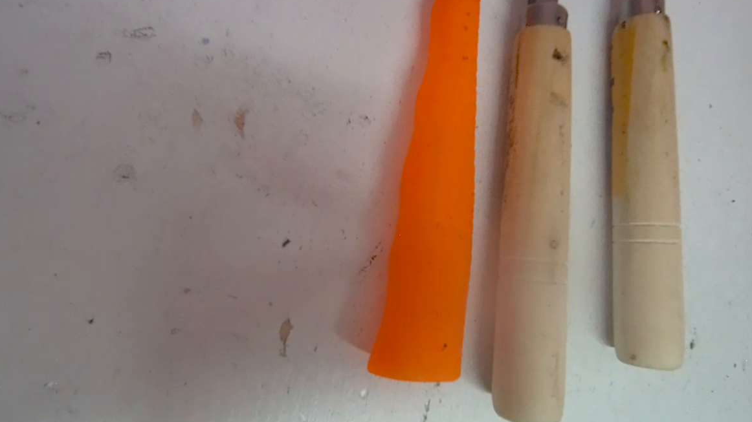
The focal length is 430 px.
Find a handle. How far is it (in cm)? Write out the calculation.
Pixel: (529, 338)
Endpoints: (500, 224), (568, 226)
Size in the image = sqrt((568 - 500)**2 + (226 - 224)**2) = 68 px
Physical size ~ 2.2 cm
Depth = focal length * physical size / size in the image = 430 * 2.2 / 68 = 13.9 cm
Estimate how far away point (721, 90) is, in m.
0.205
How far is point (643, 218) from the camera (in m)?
0.162
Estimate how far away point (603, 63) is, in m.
0.181
